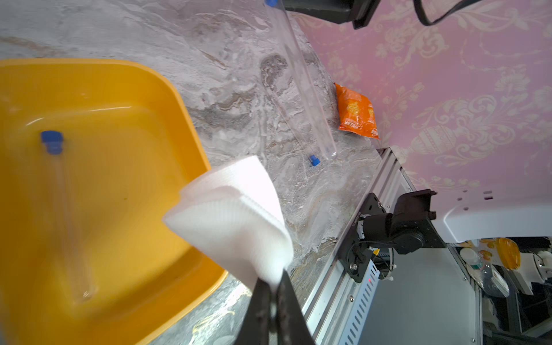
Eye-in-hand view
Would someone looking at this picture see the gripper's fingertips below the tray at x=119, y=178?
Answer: Yes
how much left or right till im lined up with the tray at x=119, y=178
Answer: Left: 179 mm
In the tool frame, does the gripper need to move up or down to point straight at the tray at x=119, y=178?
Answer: Down
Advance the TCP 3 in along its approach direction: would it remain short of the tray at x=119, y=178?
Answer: Yes
